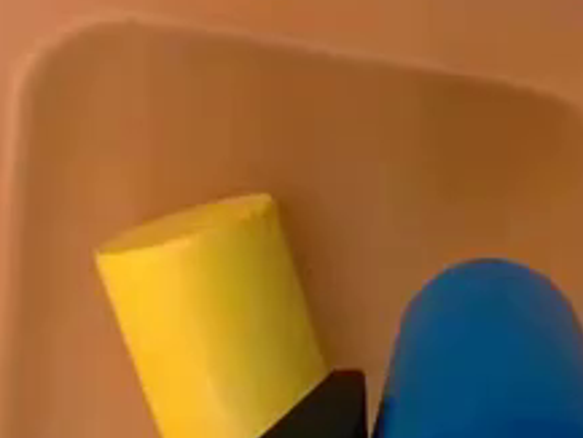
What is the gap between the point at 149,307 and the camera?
139 mm

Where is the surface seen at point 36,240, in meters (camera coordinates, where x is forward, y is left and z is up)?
(0.158, 0.044, -0.004)

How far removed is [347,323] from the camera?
6.45 inches

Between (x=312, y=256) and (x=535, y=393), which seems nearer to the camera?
(x=535, y=393)

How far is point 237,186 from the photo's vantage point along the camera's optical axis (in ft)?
0.522

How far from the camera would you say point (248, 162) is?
0.520 feet

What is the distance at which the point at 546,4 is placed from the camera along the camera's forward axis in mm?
164

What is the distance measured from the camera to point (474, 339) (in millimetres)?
96

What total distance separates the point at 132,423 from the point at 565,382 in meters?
0.101

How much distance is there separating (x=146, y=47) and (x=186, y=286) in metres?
0.045

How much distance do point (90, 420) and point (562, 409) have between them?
0.358ft

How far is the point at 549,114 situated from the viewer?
165mm

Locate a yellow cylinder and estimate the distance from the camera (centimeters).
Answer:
(213, 334), 13.8 centimeters

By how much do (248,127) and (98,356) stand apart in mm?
50

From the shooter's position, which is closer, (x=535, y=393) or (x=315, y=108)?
(x=535, y=393)

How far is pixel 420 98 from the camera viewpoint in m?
0.160

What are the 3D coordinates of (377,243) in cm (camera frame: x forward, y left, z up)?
(16.3, -1.6, -0.5)
